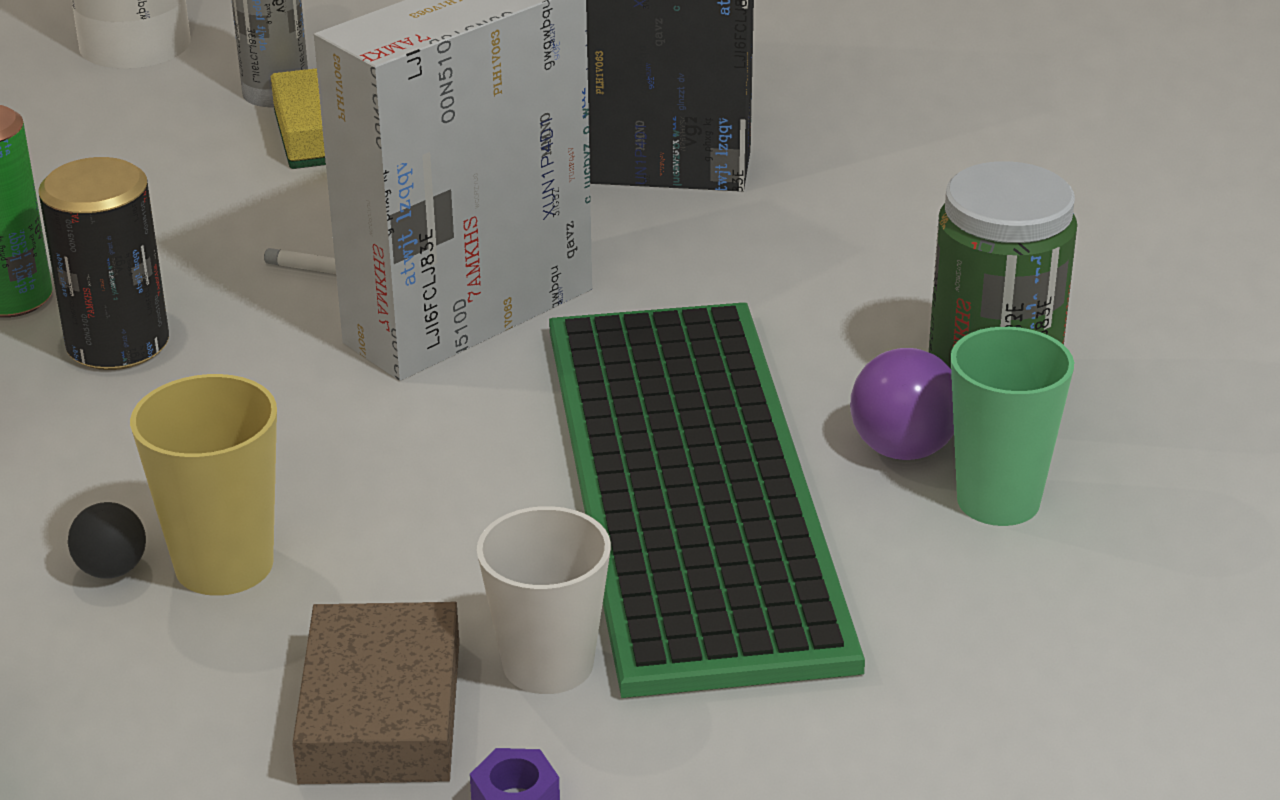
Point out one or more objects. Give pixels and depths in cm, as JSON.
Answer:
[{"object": "ball", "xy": [106, 540], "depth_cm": 129.5}, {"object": "box", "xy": [455, 171], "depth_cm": 143.8}]

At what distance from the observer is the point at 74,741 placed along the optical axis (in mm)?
1212

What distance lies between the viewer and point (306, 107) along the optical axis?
1.72 metres

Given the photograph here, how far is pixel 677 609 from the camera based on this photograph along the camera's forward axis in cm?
126.9

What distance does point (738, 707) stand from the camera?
1.23m

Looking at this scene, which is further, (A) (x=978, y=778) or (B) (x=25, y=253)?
(B) (x=25, y=253)

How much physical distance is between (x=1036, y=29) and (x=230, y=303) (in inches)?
28.27

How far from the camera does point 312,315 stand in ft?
5.08

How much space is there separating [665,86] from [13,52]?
1.872ft

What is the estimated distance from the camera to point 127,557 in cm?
130.3

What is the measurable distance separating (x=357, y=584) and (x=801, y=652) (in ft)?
0.84

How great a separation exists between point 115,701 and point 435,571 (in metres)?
0.19

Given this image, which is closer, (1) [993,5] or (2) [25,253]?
(2) [25,253]

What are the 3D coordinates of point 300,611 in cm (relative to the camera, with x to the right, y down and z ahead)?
(-18.7, 11.7, 129.7)

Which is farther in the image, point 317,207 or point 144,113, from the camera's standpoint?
point 144,113

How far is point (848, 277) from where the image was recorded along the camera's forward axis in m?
1.58

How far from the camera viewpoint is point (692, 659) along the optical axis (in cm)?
123.8

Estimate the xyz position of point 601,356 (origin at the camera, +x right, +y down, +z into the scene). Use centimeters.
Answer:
(-2.4, -2.7, 148.0)
